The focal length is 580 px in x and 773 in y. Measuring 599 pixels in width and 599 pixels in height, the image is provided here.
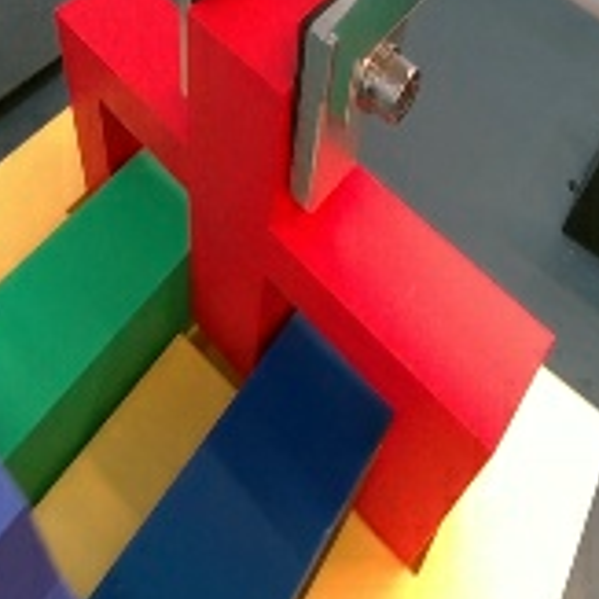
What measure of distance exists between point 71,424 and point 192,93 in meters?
0.08

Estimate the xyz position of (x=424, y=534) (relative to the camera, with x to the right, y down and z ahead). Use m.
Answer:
(0.033, 0.048, 0.166)

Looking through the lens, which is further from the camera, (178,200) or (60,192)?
(60,192)

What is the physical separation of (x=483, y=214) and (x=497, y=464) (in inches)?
6.00

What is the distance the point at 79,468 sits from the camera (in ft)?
0.57

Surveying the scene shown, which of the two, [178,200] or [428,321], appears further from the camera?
[178,200]

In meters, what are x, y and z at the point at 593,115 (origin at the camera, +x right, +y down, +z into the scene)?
(0.186, -0.089, 0.384)

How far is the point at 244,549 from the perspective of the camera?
0.467ft

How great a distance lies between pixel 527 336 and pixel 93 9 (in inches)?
5.57

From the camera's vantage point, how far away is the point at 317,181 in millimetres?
131

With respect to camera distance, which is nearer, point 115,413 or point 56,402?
point 56,402

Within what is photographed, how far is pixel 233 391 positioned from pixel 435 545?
0.07m

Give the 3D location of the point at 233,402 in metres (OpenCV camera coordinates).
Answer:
(-0.018, 0.021, 0.159)

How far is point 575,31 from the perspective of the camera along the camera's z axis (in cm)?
42.6

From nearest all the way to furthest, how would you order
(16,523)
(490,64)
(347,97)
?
(16,523) → (347,97) → (490,64)

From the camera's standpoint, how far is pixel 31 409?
153mm

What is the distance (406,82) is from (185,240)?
9.5cm

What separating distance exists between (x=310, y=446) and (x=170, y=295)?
6.2 cm

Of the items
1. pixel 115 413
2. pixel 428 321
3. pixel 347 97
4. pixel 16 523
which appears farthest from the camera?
pixel 115 413

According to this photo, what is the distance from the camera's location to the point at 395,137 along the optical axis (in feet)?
1.14

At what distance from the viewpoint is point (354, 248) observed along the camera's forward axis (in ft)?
0.47

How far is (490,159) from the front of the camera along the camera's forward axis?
35.0 centimetres

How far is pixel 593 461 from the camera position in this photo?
20.8cm
